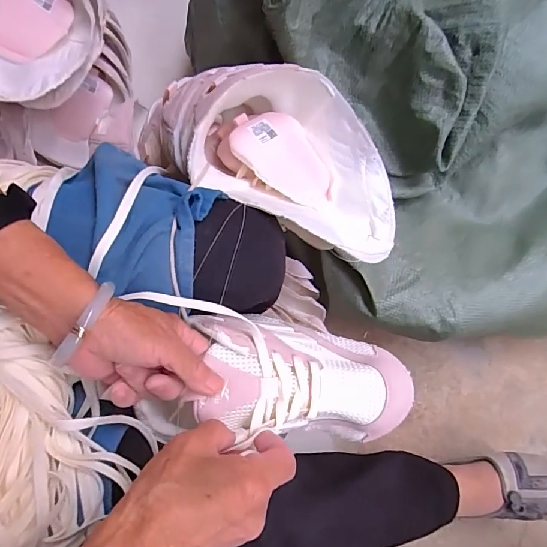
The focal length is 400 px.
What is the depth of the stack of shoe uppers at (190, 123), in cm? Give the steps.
Edges: (151, 106), (396, 228)
Real size ~ 26.4 cm
Apparent size = sqrt((396 - 151)**2 + (228 - 106)**2) = 274 px
Distance = focal length * real size / apparent size = 400 * 26.4 / 274 = 38.5 cm
